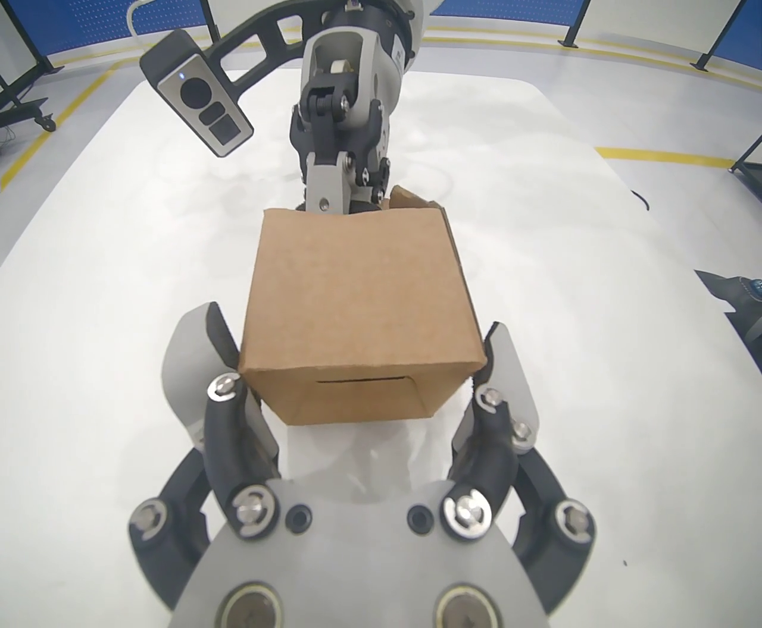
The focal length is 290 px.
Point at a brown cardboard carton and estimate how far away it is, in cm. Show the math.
Position in the image: (361, 326)
Endpoints: (245, 317), (474, 314)
Size in the image = √((474 − 245)² + (317 − 314)²) = 229 px
True size ≈ 7.7 cm
Distance = focal length × true size / size in the image = 290 × 7.7 / 229 = 9.8 cm
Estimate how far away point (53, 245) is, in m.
0.218
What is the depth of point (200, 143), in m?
0.296
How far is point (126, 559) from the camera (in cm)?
12.0
